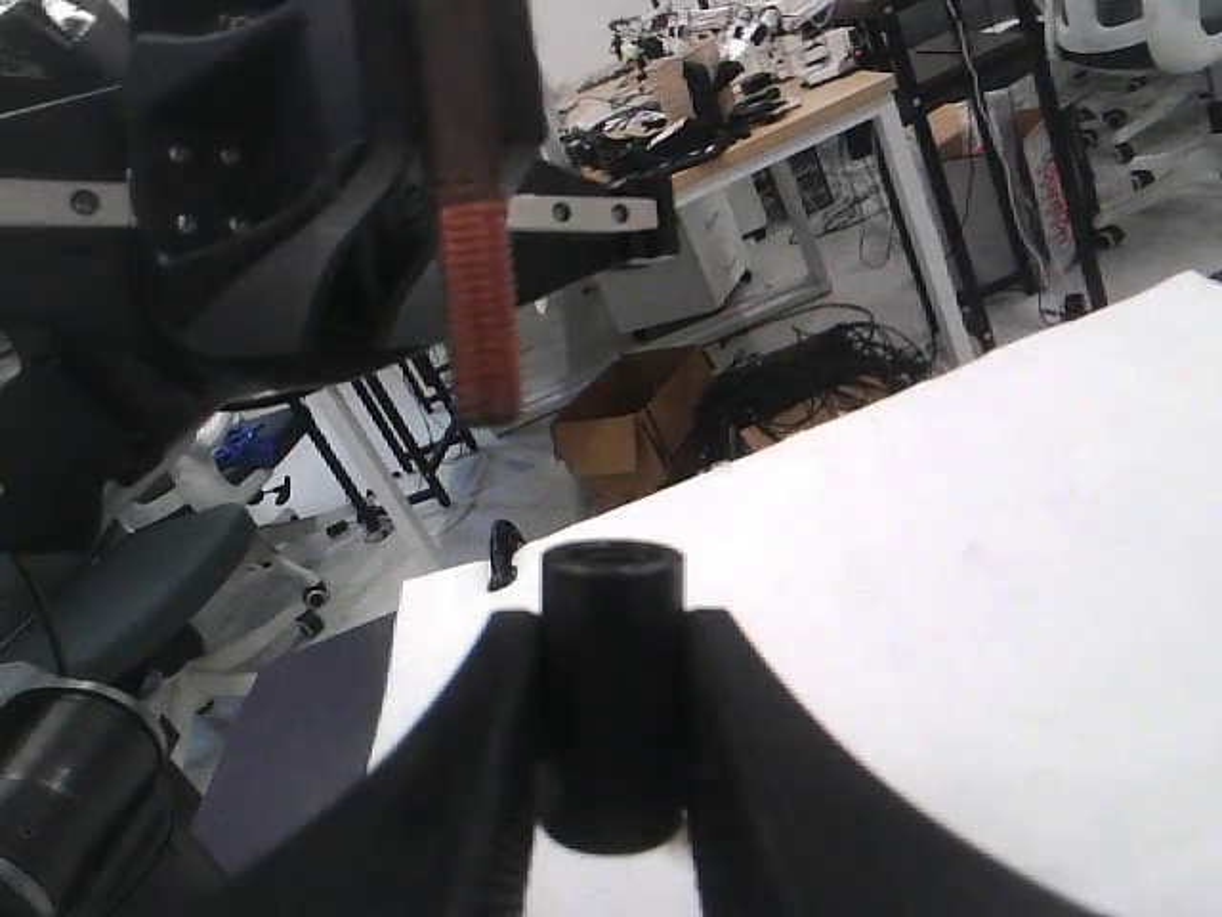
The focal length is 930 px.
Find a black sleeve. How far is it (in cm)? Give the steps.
Position in the image: (611, 698)
Endpoints: (614, 541), (617, 854)
Size in the image = sqrt((617 - 614)^2 + (854 - 541)^2) = 313 px
Actual size: about 3.4 cm
Depth = focal length * actual size / size in the image = 930 * 3.4 / 313 = 10.1 cm
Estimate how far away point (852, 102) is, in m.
1.632
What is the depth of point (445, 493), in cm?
268.2
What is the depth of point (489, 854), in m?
0.069
